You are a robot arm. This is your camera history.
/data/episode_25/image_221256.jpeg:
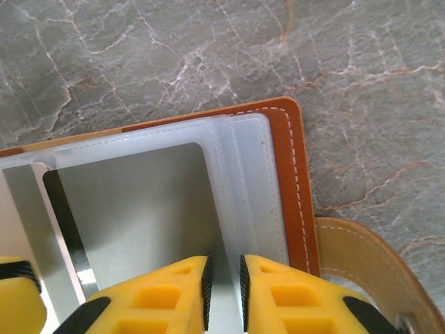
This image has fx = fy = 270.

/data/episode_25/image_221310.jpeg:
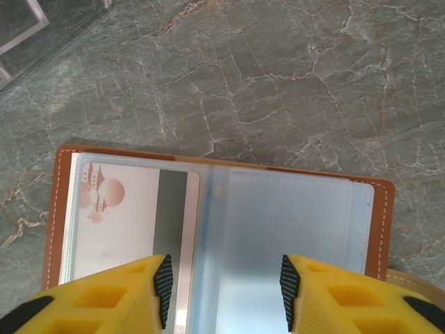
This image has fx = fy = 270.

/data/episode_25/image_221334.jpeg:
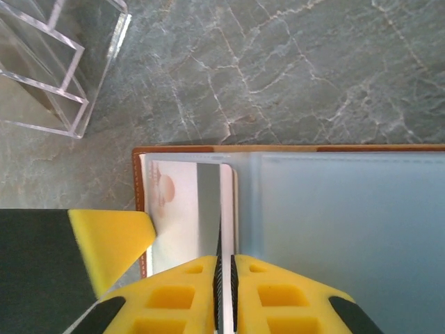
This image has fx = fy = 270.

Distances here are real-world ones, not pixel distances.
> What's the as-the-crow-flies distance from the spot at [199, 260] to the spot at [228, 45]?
7.7 cm.
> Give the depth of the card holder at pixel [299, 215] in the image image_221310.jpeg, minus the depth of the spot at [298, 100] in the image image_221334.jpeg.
2.9 cm.
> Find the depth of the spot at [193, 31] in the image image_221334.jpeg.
11.2 cm.
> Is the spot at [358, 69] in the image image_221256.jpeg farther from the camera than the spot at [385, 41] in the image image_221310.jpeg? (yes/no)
No.
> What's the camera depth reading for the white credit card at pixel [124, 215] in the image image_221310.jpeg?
12.4 cm.
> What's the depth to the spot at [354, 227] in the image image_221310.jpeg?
11.8 cm.
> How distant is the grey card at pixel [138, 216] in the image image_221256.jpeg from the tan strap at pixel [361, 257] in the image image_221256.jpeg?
7.4 cm.
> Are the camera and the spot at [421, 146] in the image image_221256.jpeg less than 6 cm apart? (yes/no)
No.
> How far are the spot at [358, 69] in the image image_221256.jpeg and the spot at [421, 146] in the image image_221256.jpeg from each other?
3.0 cm.
